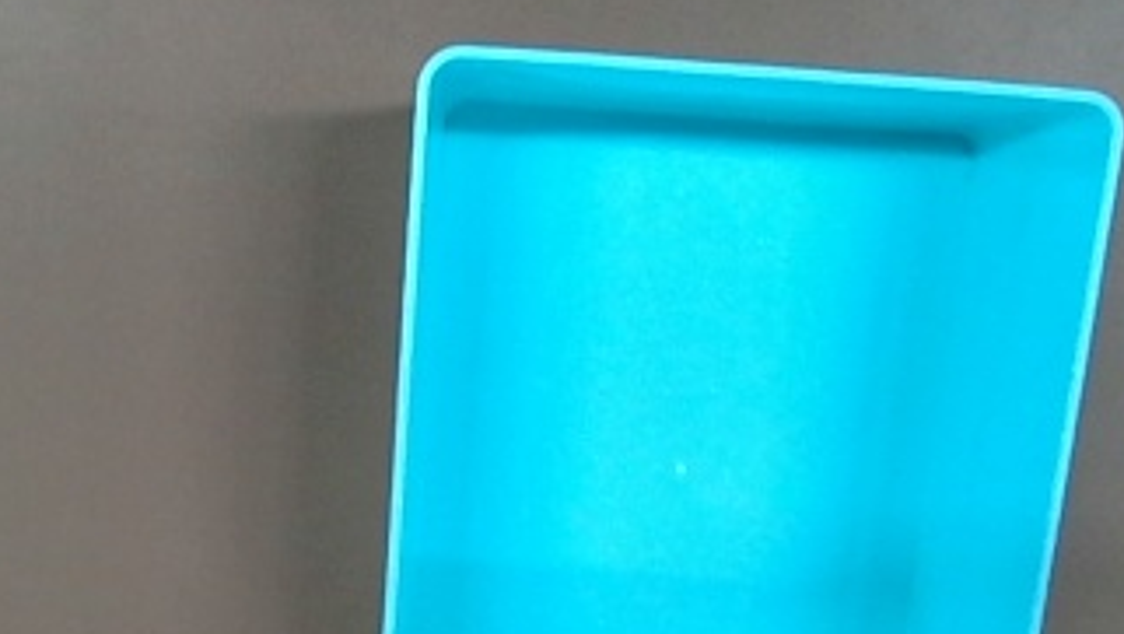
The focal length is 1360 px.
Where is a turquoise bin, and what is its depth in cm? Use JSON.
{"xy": [747, 324], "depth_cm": 56.5}
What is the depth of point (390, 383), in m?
0.571
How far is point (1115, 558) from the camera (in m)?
0.582
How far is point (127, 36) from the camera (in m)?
0.541
